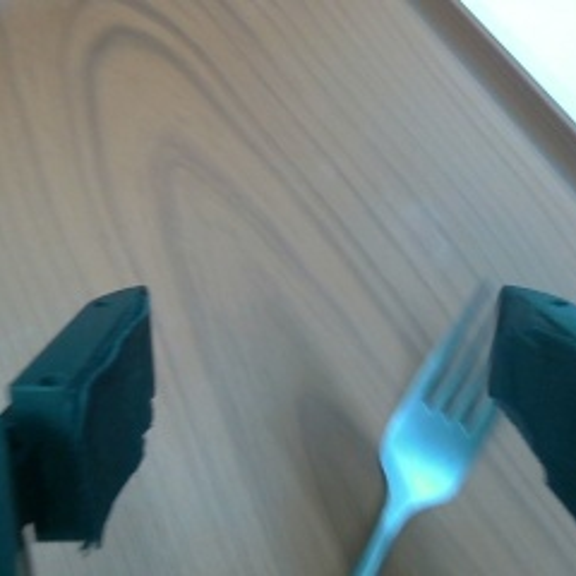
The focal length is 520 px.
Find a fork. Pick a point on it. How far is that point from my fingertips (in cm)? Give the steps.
Where the fingertips would meet: pixel (316, 318), depth ≈ 11.2 cm
Fork: pixel (442, 416), depth ≈ 15.3 cm
Forward = object depth - fingertip depth = 15.3 - 11.2 = 4.1 cm
Right of the fingertips ≈ 4.0 cm
Down from the fingertips ≈ 3.1 cm
Total distance = √(forward² + right² + down²) = √(4.1² + 4.0² + 3.1²) = 6.5 cm
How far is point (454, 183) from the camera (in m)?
0.178
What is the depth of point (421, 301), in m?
0.165
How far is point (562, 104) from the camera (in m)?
0.187
